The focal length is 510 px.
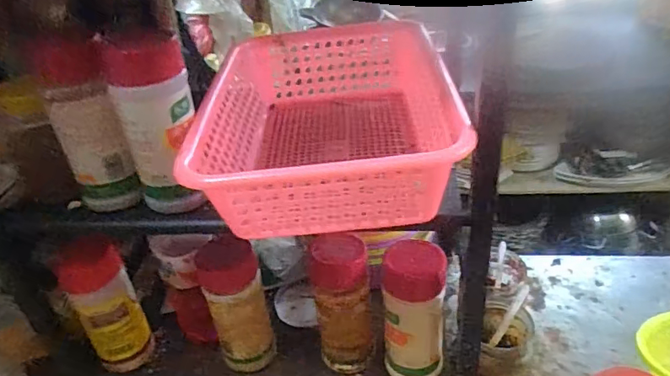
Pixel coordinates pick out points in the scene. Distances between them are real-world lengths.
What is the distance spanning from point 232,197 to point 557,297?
57.0 centimetres

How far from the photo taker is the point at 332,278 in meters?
0.535

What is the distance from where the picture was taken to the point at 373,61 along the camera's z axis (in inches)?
25.11

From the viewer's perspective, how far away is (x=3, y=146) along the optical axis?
56.7cm

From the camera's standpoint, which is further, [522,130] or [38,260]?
[522,130]

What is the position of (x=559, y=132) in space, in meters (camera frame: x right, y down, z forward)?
(0.703, -0.173, 1.609)

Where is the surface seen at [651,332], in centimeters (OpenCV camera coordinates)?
(40.6, 18.5, 65.7)

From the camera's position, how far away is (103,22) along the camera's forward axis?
705 millimetres

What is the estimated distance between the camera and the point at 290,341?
0.677 metres

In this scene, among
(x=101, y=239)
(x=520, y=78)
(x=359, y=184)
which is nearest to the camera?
(x=359, y=184)

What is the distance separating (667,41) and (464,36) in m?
0.590

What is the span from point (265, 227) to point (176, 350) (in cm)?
35.5

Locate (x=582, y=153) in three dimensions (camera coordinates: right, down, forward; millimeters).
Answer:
(780, -110, 1616)

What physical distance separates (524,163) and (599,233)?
33.9cm

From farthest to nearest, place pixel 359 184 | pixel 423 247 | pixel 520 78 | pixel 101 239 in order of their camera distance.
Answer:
pixel 520 78 → pixel 101 239 → pixel 423 247 → pixel 359 184

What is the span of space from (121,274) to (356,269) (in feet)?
0.886

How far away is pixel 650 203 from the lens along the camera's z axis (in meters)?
1.620

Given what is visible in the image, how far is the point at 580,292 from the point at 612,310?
48mm

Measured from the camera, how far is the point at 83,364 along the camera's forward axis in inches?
25.18

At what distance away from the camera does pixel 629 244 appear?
1.642m

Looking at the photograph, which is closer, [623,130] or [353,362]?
[353,362]

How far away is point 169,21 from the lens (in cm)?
73.5

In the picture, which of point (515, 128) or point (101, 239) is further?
point (515, 128)
